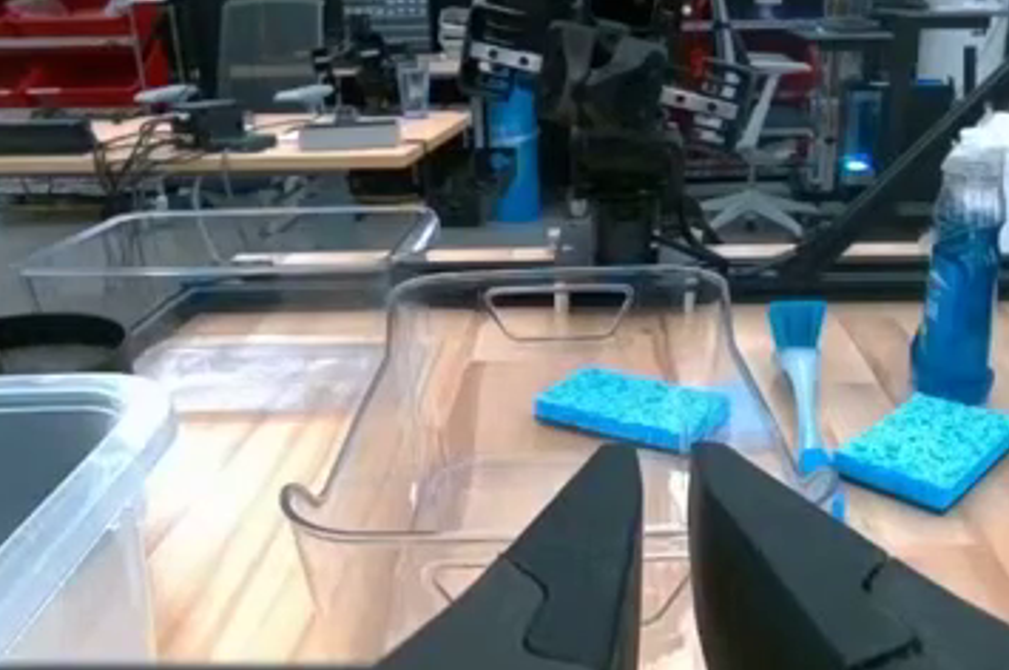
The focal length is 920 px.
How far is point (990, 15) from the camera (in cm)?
373.2
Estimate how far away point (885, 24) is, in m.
3.845
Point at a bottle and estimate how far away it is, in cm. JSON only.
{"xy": [953, 376], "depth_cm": 56.3}
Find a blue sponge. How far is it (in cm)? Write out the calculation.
Pixel: (655, 413)
Endpoints: (546, 390), (721, 427)
Span in the image = sqrt((721 - 546)^2 + (427 - 390)^2) = 179 px
Physical span: about 10.9 cm
Depth = focal length * physical span / span in the image = 920 * 10.9 / 179 = 56.0 cm
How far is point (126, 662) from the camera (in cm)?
24.4
